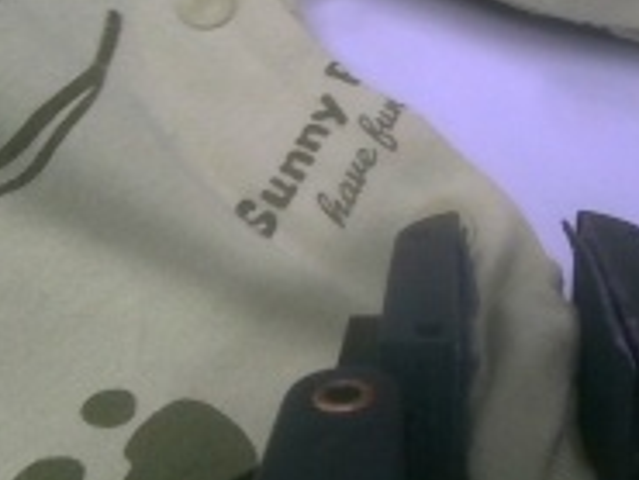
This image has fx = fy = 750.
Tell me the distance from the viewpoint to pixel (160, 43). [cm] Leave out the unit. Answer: 11.2
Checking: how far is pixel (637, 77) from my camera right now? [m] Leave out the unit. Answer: 0.154
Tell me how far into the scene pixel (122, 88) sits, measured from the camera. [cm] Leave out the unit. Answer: 10.5
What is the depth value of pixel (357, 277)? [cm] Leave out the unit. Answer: 9.7
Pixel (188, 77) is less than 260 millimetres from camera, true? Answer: yes
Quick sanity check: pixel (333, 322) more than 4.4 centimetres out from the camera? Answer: yes
